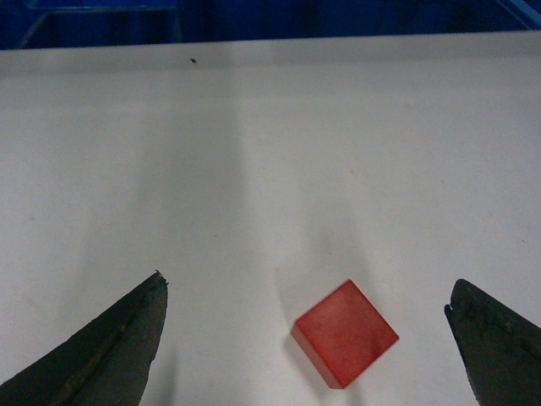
the surface at column 393, row 311 → the surface at column 223, row 255 length (mm):
104
distance from camera to the surface at column 393, row 311 (mm):
192
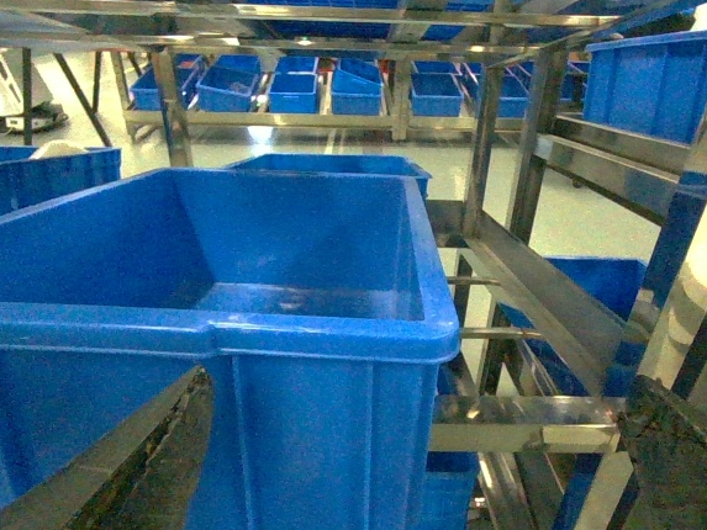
the surface at column 25, row 411 → the surface at column 42, row 499 length (mm):
245
distance from camera to the surface at column 167, row 203 (mm):
683
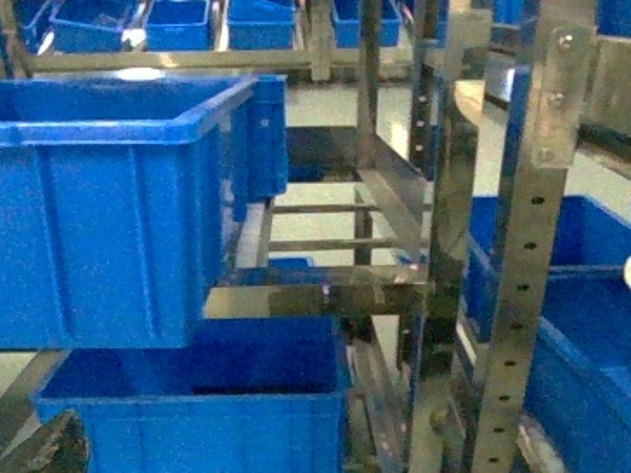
the surface at column 550, row 184 → the surface at column 167, row 172 length (mm):
383
distance from camera to the surface at column 137, row 146 (mm):
478
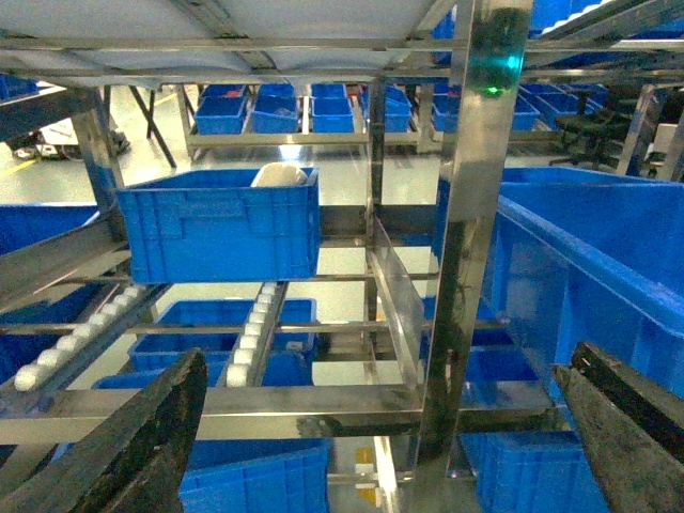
the surface at column 185, row 198 → the surface at column 513, row 465 length (mm):
675
distance from camera to the surface at column 587, row 284 (mm):
359
